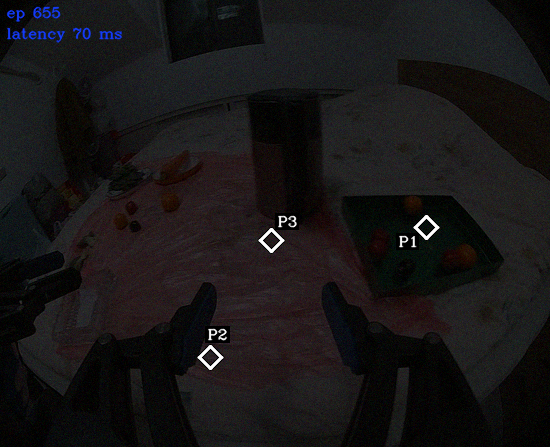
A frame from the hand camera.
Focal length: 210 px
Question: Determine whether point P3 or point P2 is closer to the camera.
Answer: Point P2 is nearer.

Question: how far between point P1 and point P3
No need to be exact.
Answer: Around 0.31 m, point to point.

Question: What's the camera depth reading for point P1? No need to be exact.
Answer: Its depth is about 0.33 m.

